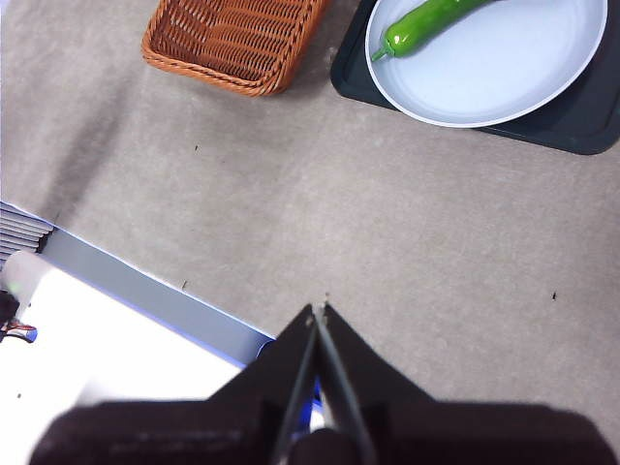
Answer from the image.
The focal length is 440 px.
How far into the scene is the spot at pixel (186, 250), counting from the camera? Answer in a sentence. In camera coordinates, the spot at pixel (186, 250) has a depth of 0.474 metres.
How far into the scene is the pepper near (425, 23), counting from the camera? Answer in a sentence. In camera coordinates, the pepper near (425, 23) has a depth of 0.398 metres.
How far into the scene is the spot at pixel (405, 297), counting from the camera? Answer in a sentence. In camera coordinates, the spot at pixel (405, 297) has a depth of 0.380 metres.
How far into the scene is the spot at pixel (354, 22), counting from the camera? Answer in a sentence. In camera coordinates, the spot at pixel (354, 22) has a depth of 0.458 metres.
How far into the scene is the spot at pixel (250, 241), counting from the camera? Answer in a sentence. In camera coordinates, the spot at pixel (250, 241) has a depth of 0.448 metres.
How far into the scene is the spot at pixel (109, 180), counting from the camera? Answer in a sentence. In camera coordinates, the spot at pixel (109, 180) has a depth of 0.538 metres.
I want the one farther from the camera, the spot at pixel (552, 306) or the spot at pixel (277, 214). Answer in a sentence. Of the spot at pixel (552, 306) and the spot at pixel (277, 214), the more remote from the camera is the spot at pixel (277, 214).
